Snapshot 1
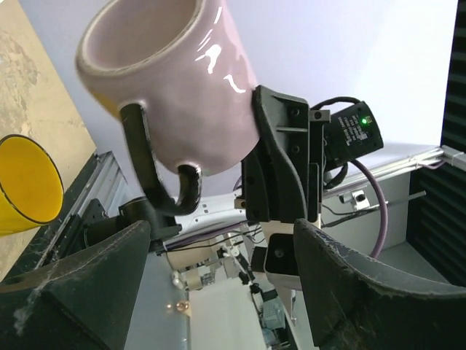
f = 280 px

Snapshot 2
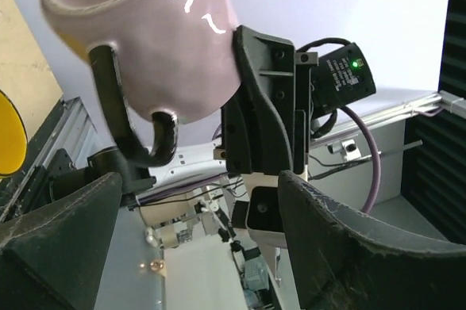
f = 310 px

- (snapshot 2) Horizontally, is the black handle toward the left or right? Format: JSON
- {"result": "left"}
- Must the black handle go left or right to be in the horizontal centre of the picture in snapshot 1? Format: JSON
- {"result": "right"}
